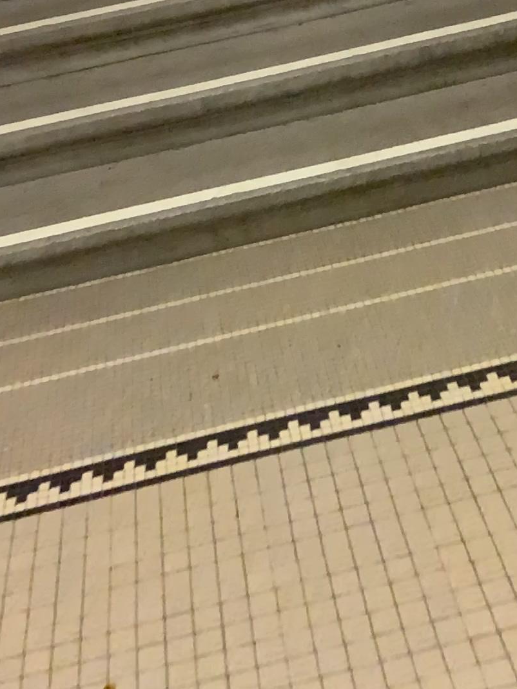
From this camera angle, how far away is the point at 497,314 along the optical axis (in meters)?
2.14

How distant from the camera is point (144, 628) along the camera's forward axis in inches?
65.7

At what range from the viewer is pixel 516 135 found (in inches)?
98.6

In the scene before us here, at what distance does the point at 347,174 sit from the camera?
8.23 ft

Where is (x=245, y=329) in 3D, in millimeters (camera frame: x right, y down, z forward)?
(-27, -36, 2293)

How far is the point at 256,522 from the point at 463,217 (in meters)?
1.04

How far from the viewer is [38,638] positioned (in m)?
1.70

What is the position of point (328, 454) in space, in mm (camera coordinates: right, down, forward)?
(128, 199, 1903)

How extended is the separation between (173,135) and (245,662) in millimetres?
1547

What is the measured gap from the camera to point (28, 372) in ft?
7.62

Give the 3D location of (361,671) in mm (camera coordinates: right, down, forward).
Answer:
(150, 465, 1521)

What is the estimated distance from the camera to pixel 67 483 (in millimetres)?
1982

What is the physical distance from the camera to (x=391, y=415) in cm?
195

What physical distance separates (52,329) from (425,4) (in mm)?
1353

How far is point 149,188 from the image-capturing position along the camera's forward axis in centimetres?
259

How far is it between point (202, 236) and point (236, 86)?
1.43 feet
